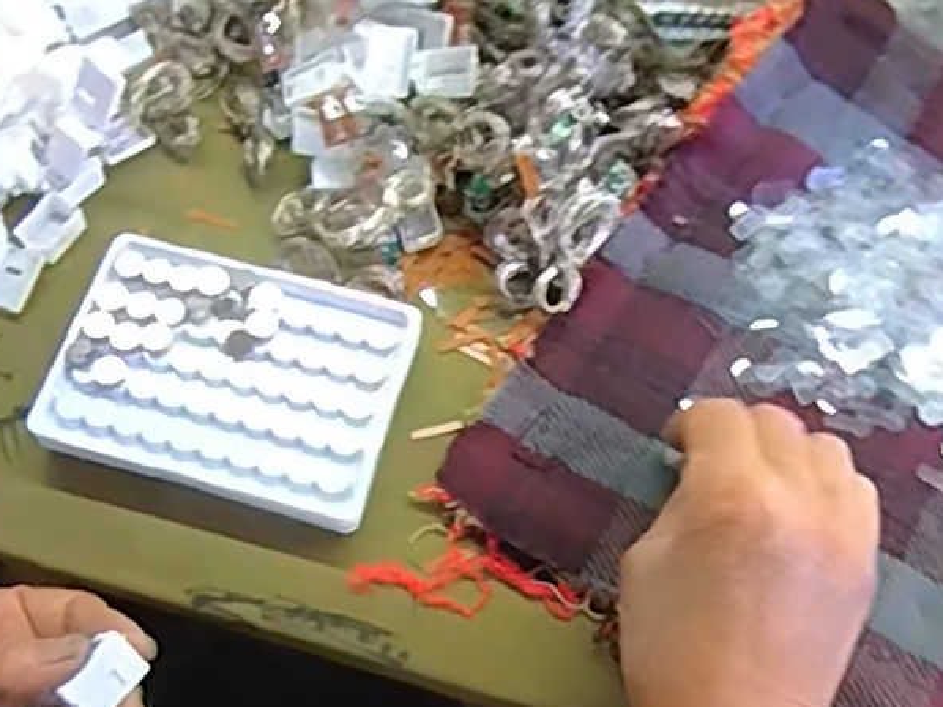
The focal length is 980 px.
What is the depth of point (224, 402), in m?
0.374
